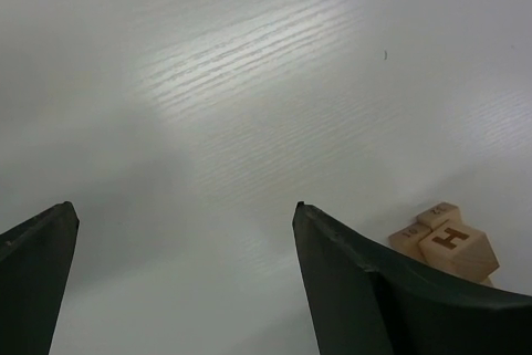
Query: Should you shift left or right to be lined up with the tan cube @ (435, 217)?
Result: Going by the photo, right.
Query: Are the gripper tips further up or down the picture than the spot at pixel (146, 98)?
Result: The gripper tips are further down in the picture.
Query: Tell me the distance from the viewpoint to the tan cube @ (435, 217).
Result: I'd estimate 11.8 in.
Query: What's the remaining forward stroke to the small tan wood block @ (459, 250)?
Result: 1.9 in.
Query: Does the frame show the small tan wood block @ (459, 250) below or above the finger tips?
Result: In the frame, the small tan wood block @ (459, 250) is below the finger tips.
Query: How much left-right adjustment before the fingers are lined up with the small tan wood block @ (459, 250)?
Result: My estimate is 6.7 in right.
